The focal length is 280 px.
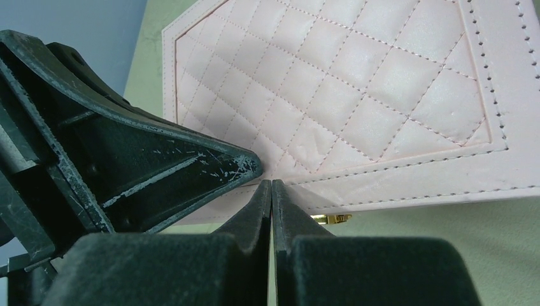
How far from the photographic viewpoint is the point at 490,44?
10.9 cm

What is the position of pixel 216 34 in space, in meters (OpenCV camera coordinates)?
(-0.049, -0.103, 0.230)

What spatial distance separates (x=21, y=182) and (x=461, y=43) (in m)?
0.189

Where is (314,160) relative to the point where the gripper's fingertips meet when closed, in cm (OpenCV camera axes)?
(2.3, -1.3, 0.1)

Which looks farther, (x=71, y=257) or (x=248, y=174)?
(x=248, y=174)

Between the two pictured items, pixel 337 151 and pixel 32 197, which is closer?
pixel 32 197

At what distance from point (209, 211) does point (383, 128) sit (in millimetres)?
124

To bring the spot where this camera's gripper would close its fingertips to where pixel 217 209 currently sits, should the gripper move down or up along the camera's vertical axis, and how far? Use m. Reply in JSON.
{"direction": "down", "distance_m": 0.019}

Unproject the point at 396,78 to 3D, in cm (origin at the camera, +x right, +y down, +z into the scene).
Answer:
(5.8, -3.8, 13.2)

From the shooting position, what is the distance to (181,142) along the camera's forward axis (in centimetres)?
13.8

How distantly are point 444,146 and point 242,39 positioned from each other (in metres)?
0.159

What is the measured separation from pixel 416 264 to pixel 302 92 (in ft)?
0.484

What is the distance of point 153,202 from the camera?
0.453 ft

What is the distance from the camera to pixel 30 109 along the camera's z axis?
0.359ft

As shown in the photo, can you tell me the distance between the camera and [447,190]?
11.4 centimetres

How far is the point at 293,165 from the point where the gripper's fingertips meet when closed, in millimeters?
18

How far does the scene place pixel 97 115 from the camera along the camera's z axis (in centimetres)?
12.3

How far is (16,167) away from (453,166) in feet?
0.571

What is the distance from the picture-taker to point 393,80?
0.437ft

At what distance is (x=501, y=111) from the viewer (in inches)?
4.17

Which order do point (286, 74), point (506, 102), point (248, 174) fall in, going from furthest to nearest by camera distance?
point (286, 74) > point (248, 174) > point (506, 102)

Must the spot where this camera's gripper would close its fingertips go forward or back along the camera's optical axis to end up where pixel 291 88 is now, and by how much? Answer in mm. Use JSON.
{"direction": "forward", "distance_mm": 26}

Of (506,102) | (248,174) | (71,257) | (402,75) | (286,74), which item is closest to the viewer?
(71,257)

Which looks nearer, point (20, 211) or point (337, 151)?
point (20, 211)

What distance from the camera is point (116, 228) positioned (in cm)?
12.8

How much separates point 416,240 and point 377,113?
0.112 m

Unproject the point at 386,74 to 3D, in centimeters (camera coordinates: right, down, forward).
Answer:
(5.5, -4.1, 13.6)
